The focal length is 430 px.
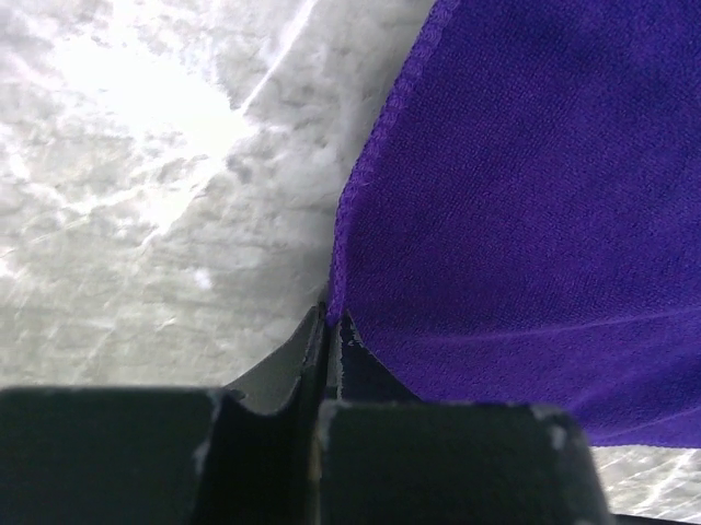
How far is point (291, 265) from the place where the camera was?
14.2cm

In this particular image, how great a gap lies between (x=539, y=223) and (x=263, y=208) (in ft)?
0.299

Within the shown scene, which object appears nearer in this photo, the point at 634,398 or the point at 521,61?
the point at 521,61

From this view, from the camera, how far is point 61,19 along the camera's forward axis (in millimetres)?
99

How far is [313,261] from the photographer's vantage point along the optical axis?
14.2 centimetres

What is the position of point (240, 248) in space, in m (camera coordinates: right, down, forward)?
(-0.035, -0.005, 0.137)

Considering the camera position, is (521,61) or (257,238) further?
(257,238)

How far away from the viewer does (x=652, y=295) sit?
0.164 meters

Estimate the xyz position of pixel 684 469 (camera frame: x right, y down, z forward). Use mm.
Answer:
(190, 116, 240)

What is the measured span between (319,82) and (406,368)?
0.381ft

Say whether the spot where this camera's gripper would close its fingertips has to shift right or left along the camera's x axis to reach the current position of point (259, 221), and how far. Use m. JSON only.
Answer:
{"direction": "left", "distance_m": 0.022}

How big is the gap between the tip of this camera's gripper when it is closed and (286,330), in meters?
0.020

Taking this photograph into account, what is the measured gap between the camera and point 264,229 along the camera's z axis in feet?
0.438

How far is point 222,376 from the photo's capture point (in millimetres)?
168

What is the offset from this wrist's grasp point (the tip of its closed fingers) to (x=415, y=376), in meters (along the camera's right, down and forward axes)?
(0.034, 0.029, 0.032)

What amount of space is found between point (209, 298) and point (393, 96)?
0.088 meters

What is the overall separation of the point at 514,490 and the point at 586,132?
12.7 centimetres

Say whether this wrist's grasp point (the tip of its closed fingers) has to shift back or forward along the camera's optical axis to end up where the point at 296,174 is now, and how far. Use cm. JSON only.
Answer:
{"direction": "back", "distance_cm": 2.5}

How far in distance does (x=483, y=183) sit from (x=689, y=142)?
6.4cm

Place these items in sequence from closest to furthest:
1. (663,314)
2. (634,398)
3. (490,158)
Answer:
(490,158) → (663,314) → (634,398)

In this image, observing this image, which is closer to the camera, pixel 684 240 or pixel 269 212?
pixel 269 212

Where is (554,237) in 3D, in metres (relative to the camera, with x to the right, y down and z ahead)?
(0.071, -0.009, 0.148)

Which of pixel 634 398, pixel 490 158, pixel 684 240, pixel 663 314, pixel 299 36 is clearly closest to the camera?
pixel 299 36

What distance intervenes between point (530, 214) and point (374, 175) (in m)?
0.055

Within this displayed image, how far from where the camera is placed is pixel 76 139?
11.4 centimetres

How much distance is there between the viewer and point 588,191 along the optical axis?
0.455 ft

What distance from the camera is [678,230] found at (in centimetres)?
14.9
